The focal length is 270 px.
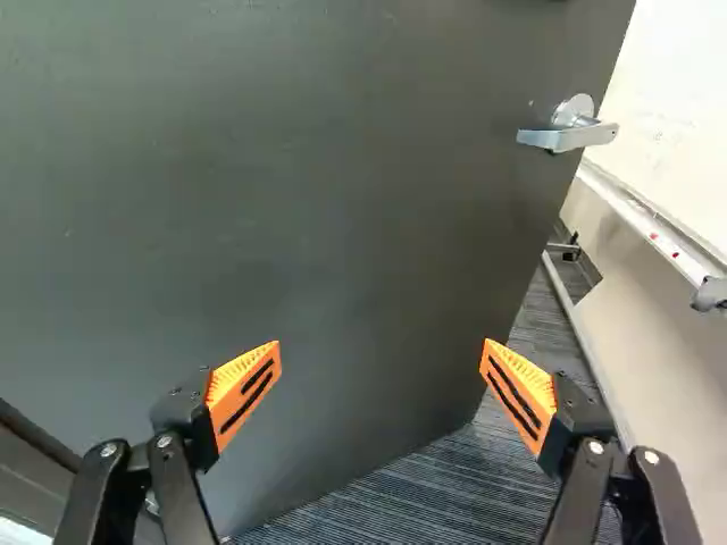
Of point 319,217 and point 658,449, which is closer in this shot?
point 319,217

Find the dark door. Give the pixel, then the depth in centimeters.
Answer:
(284, 181), 30.5 centimeters

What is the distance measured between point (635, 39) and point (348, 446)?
6.177 feet

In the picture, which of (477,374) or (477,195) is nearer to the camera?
(477,195)

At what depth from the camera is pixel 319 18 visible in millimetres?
240

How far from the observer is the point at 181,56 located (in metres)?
0.218

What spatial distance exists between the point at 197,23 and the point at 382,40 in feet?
0.540

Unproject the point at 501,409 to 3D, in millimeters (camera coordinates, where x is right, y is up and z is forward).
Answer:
(510, -498, 1070)

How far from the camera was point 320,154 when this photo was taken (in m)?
0.304

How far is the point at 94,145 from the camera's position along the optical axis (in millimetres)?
227

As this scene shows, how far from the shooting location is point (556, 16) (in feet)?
1.054

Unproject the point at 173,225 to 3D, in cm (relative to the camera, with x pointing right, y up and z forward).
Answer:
(-21.1, 6.2, 28.6)

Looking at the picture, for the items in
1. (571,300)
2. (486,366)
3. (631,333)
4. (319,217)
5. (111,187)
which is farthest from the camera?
(571,300)

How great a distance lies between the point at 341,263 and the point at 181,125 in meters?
0.231

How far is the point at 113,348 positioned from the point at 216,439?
1.097ft

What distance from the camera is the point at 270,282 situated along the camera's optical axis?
1.209 ft

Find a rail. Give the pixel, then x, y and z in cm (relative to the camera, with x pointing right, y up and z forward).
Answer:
(653, 232), at (86.7, 16.0, 81.6)

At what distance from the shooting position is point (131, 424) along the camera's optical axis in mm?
410

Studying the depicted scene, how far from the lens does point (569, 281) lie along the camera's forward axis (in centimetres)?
163.0
